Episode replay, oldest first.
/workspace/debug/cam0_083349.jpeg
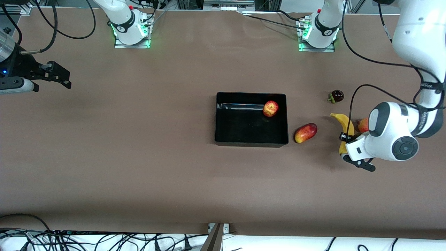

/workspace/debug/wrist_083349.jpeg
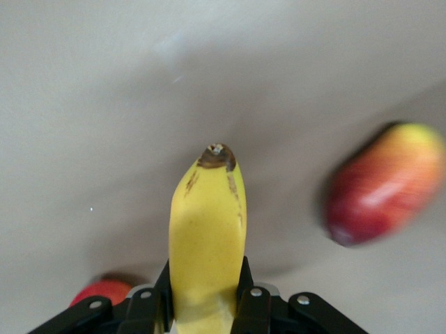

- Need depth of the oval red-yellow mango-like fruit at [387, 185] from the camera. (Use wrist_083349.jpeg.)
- 21.8 centimeters
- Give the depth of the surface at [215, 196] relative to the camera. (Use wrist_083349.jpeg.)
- 11.8 centimeters
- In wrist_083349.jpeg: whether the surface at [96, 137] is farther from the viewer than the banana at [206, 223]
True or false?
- True
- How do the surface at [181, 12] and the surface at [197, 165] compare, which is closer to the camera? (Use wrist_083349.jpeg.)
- The surface at [197, 165]
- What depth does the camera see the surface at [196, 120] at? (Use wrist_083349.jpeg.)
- 23.0 centimeters
